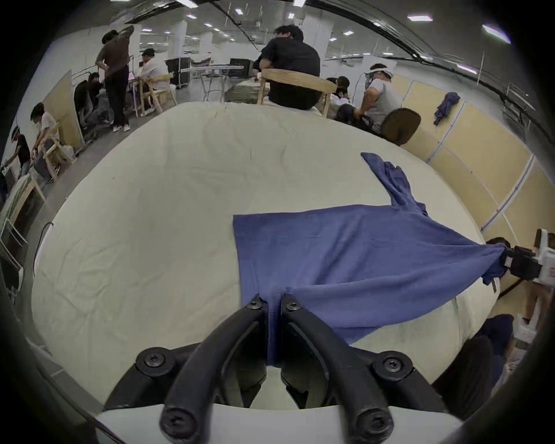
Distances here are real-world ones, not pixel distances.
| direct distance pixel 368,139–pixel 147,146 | 959mm |
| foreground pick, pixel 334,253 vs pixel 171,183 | pixel 334,253 |
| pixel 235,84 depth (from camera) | 1315mm |
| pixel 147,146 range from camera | 344mm |
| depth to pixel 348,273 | 208mm |
